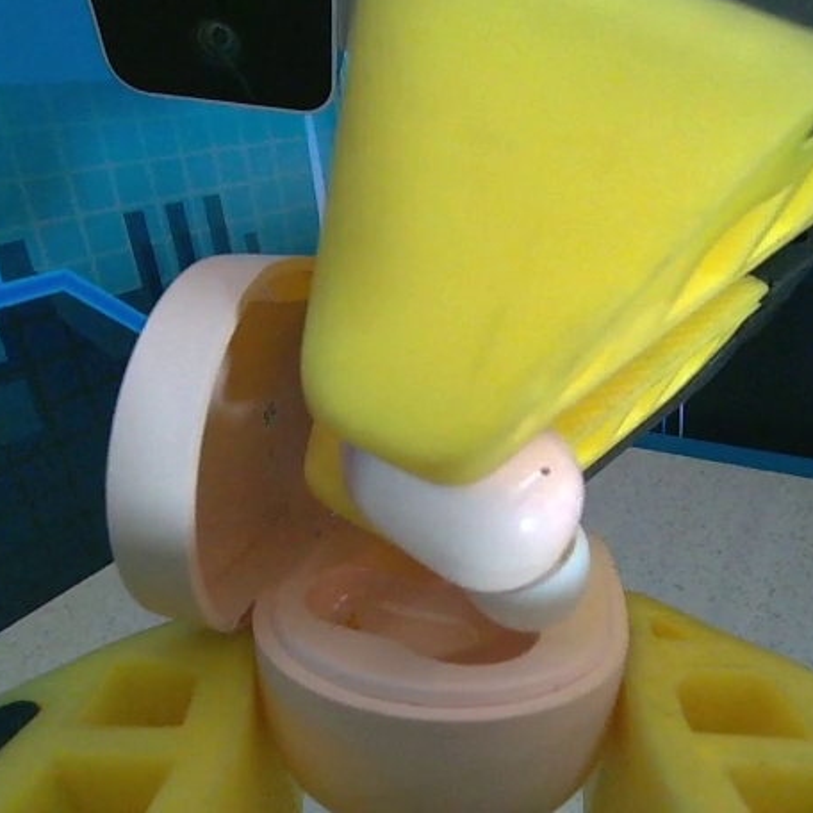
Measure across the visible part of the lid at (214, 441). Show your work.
True size ≈ 3.4 cm
Edge pixels: (197, 263), (232, 629)
Size in the image = √((232 − 197)² + (629 − 263)²) = 368 px
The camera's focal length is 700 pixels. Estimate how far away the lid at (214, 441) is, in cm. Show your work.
Depth = focal length × true size ÷ size in the image = 700 × 3.4 ÷ 368 = 6.5 cm
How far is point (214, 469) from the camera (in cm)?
5.9
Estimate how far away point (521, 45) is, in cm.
4.2
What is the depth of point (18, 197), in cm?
52.8
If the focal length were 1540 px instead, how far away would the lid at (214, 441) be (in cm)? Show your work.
Depth = focal length × true size ÷ size in the image = 1540 × 3.4 ÷ 368 = 14.2 cm
